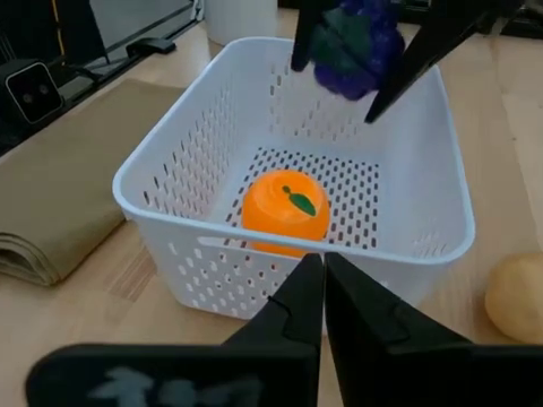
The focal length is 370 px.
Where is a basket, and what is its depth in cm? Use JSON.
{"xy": [255, 122], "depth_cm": 30.7}
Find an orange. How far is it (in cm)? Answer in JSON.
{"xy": [285, 210], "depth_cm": 19.4}
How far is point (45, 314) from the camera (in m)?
0.197
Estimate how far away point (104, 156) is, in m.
0.282
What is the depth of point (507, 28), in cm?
51.9
